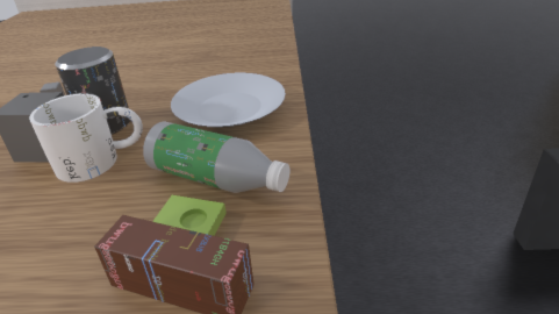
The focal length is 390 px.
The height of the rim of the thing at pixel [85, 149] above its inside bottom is 7.5 centimetres.
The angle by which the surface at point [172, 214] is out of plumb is 90°.
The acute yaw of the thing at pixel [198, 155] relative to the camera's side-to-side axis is 25°.
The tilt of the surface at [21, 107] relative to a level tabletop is 0°.
